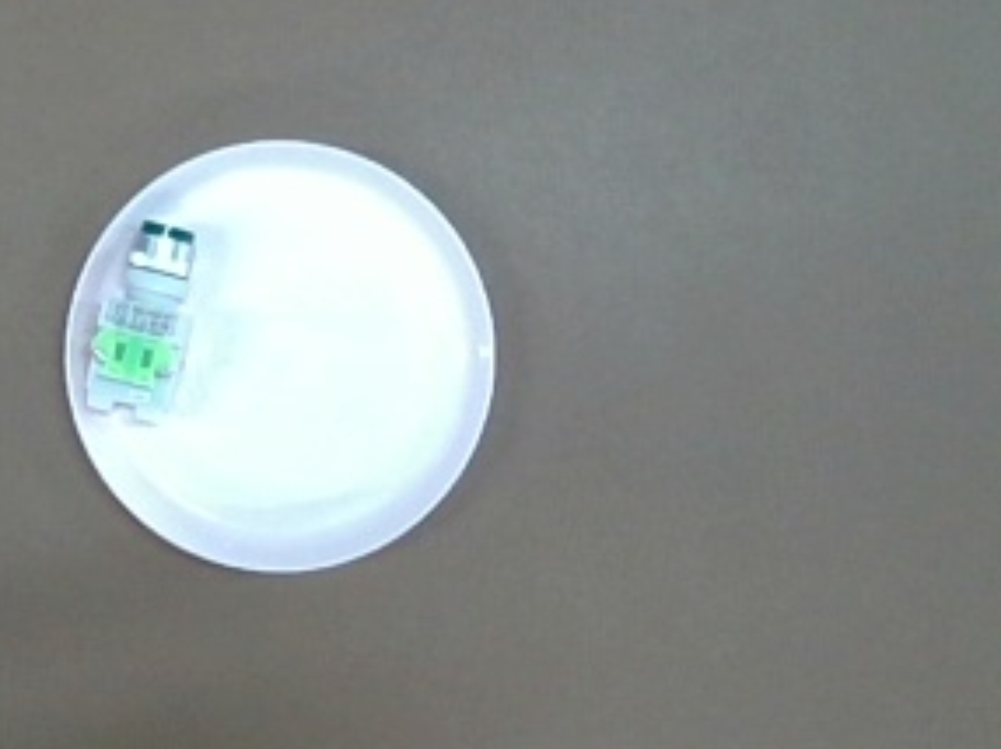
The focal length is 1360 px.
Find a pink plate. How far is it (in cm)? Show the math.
Pixel: (334, 453)
Endpoints: (64, 357), (495, 357)
Size in pixels = 495 - 64 = 431 px
True size: about 18.5 cm
Distance = focal length * true size / size in pixels = 1360 * 18.5 / 431 = 58.4 cm
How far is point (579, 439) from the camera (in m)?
0.597
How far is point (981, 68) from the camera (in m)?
0.578
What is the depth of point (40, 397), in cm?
60.1
